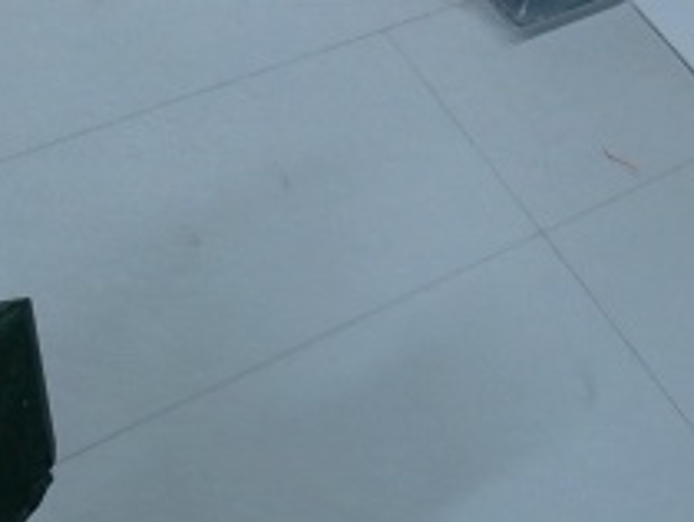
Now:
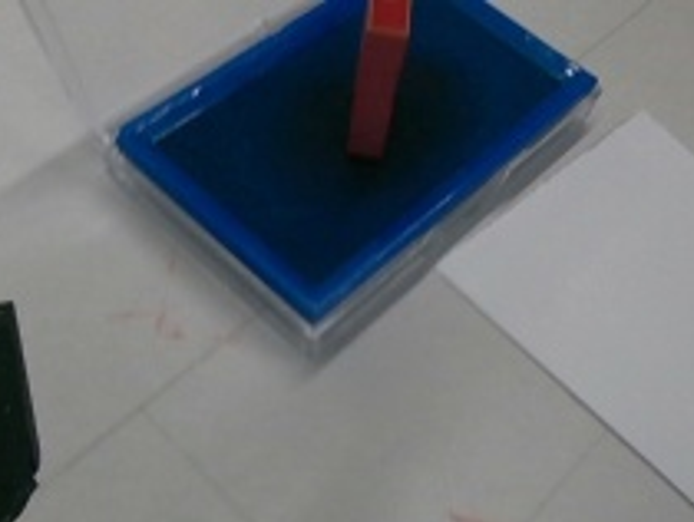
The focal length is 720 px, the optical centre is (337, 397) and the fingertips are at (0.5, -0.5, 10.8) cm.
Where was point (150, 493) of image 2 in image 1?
[382, 81]
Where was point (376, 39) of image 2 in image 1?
out of view
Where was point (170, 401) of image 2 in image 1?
[406, 31]
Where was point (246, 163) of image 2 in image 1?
out of view
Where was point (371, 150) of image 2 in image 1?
out of view
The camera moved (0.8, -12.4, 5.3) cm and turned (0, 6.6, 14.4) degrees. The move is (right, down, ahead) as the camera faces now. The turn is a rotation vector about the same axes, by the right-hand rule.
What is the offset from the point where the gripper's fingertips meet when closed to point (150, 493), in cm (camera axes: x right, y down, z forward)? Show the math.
In image 1: (382, 81)
Lens distortion: small
Corrected for the turn = (382, 81) rotated by (0, -6.6, -14.4) degrees = (219, 88)
Parallax in y = 88 - 493 = -405 px
Pixels from centre = 88 - 397 = -309 px
Depth = (focal length * move down - pixels from centre * move ahead) / parallax = (720 * (-12.4) - (-309) * 5.3) / (-405) = (-8928 - (-1637.7)) / (-405) = -7290.3 / (-405) = 18.0 cm
Right of the camera = (x - centre x) * depth / focal length = (150 - 337) * 18.0 / 720 = -4.7 cm
Down from the camera = (y - centre y) * depth / focal length = (493 - 397) * 18.0 / 720 = 2.4 cm
From the fingertips = (right, down, depth) - fingertips = (-4.7, 2.4, 18.0) - (0.5, -0.5, 10.8) = (-5.2, 2.9, 7.2) cm
Between the fingers? no
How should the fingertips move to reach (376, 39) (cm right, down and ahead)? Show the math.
In image 1: out of view, so can't triangulate
Depth ~ 17.9 cm
Right of the camera = (x - centre x) * depth / focal length = (376 - 337) * 17.9 / 720 = 1.0 cm
Down from the camera = (y - centre y) * depth / focal length = (39 - 397) * 17.9 / 720 = -8.9 cm
From the fingertips = (right, down, depth) - fingertips = (1.0, -8.9, 17.9) - (0.5, -0.5, 10.8) = (0.5, -8.4, 7.1) cm
Between the fingers? no
